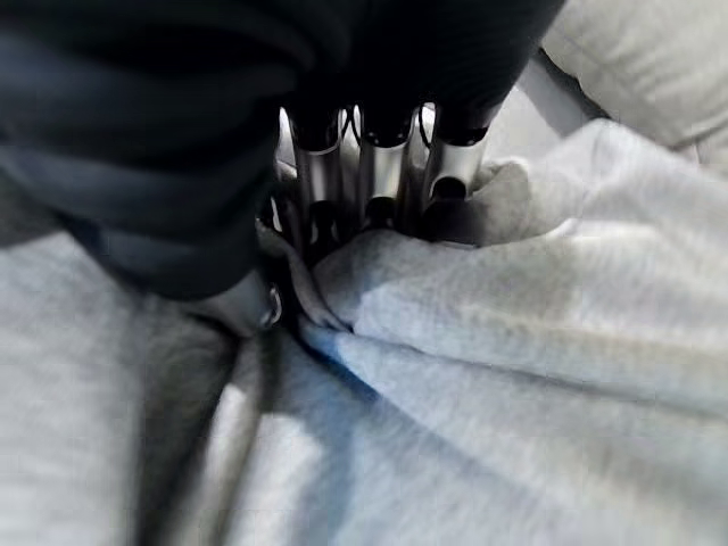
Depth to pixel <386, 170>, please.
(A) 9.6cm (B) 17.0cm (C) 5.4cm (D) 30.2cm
(A) 9.6cm
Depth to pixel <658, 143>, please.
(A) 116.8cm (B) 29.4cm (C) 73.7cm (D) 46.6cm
(B) 29.4cm
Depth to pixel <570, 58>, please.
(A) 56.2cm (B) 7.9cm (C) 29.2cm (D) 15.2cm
(C) 29.2cm
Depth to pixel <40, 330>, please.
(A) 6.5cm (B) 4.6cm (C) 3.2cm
(A) 6.5cm
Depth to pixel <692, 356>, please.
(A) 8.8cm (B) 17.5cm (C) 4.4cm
(A) 8.8cm
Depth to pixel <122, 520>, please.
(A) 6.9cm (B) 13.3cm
(A) 6.9cm
